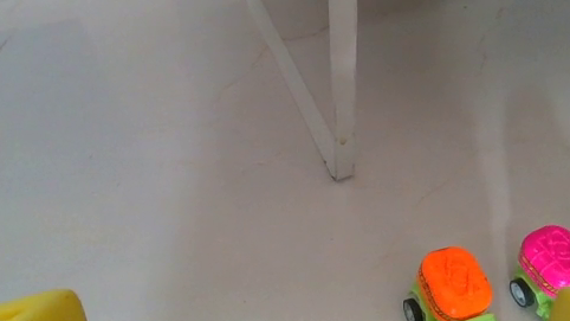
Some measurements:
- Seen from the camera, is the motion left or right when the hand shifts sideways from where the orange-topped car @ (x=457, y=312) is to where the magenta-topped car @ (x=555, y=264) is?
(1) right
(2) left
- (1)
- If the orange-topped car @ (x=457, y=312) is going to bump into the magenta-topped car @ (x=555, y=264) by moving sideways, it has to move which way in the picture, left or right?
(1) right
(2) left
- (1)
